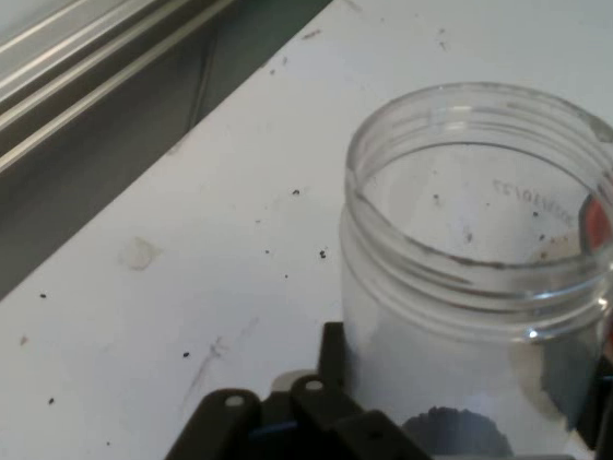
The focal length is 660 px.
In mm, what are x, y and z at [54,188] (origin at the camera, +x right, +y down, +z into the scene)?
(-241, -40, 644)

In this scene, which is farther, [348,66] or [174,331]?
[348,66]

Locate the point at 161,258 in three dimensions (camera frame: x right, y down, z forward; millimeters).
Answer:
(-77, 15, 354)

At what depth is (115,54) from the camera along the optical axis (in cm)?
52.4

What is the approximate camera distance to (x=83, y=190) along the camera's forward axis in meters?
0.686

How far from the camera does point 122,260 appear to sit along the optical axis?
1.157ft

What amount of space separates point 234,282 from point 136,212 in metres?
0.076

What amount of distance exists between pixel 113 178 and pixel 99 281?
0.403 m

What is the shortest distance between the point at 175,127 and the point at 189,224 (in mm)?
440

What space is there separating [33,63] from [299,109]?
198 mm

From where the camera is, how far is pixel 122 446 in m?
0.285

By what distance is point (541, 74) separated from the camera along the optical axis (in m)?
0.472

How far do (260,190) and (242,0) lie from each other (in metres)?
0.335

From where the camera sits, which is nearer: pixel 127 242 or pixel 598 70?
pixel 127 242

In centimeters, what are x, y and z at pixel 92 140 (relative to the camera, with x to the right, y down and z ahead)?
(-20.9, -8.7, 65.6)

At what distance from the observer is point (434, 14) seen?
521 millimetres

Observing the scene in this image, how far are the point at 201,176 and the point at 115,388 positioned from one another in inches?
5.55

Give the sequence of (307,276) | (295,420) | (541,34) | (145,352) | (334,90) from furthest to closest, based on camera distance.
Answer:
1. (541,34)
2. (334,90)
3. (307,276)
4. (145,352)
5. (295,420)

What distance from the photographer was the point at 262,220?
0.374 metres

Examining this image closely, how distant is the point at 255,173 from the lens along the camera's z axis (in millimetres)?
399

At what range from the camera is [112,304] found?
1.097ft

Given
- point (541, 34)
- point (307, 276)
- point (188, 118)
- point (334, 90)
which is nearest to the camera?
point (307, 276)

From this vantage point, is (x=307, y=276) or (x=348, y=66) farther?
(x=348, y=66)
